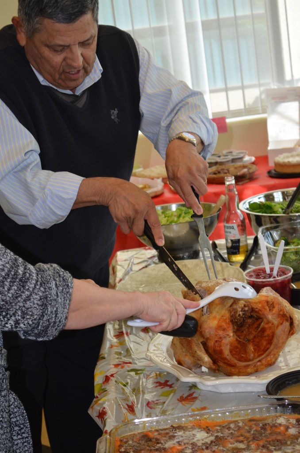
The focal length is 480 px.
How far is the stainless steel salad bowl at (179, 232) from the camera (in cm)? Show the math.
Opposite edges: (138, 238), (220, 209)
Real span ≈ 34.5 cm
Apparent span = √((220 - 138)² + (238 - 209)²) = 87 px
Distance from the camera = focal length × real span / apparent span = 480 × 34.5 / 87 = 190.3 cm
